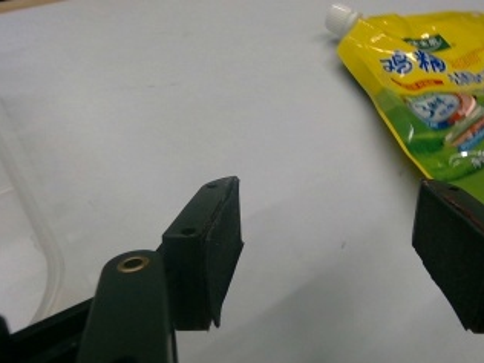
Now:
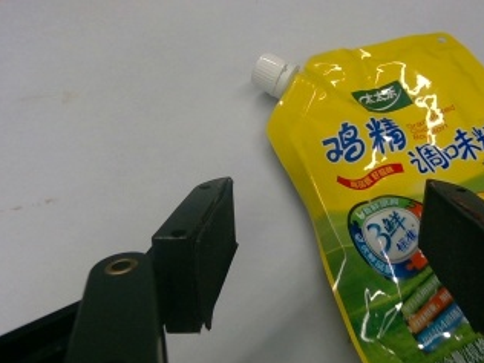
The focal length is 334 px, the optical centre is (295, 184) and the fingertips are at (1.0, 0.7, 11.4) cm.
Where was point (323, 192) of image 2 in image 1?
[382, 80]
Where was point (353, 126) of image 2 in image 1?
[403, 53]
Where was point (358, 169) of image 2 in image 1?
[407, 78]
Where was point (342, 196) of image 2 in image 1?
[396, 88]
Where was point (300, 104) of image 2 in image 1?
[363, 37]
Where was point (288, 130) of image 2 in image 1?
[354, 49]
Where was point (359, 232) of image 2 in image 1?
[409, 104]
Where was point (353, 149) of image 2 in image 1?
[403, 66]
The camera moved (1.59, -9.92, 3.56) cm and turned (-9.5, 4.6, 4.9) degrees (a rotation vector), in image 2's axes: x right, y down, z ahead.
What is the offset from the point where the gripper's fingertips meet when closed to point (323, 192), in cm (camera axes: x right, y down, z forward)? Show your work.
Match in image 1: (382, 80)
Lens distortion: small
Corrected for the turn = (382, 80) rotated by (9.5, -4.6, -4.9) degrees = (347, 11)
Parallax in y = 11 - 192 = -181 px
Pixels from centre = 11 - 184 = -173 px
Depth = (focal length * move down - pixels from centre * move ahead) / parallax = (334 * (-9.92) - (-173) * 3.56) / (-181) = (-3313.28 - (-615.88)) / (-181) = -2697.4 / (-181) = 14.9 cm
Right of the camera = (x - centre x) * depth / focal length = (323 - 295) * 14.9 / 334 = 1.2 cm
Down from the camera = (y - centre y) * depth / focal length = (192 - 184) * 14.9 / 334 = 0.4 cm
Offset = (right, down, depth) - fingertips = (1.2, 0.4, 14.9) - (1.0, 0.7, 11.4) = (0.2, -0.3, 3.5) cm
Would the fingertips close on that exact spot? no
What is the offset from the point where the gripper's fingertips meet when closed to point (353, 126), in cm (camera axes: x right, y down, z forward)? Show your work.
Match in image 1: (403, 53)
Lens distortion: small
Corrected for the turn = (403, 53) rotated by (9.5, -4.6, -4.9) degrees = (367, -21)
Parallax in y = -21 - 126 = -147 px
Pixels from centre = -21 - 184 = -205 px
Depth = (focal length * move down - pixels from centre * move ahead) / parallax = (334 * (-9.92) - (-205) * 3.56) / (-147) = (-3313.28 - (-729.8)) / (-147) = -2583.48 / (-147) = 17.6 cm
Right of the camera = (x - centre x) * depth / focal length = (353 - 295) * 17.6 / 334 = 3.1 cm
Down from the camera = (y - centre y) * depth / focal length = (126 - 184) * 17.6 / 334 = -3.1 cm
Offset = (right, down, depth) - fingertips = (3.1, -3.1, 17.6) - (1.0, 0.7, 11.4) = (2.1, -3.8, 6.2) cm
Would the fingertips close on that exact spot? no
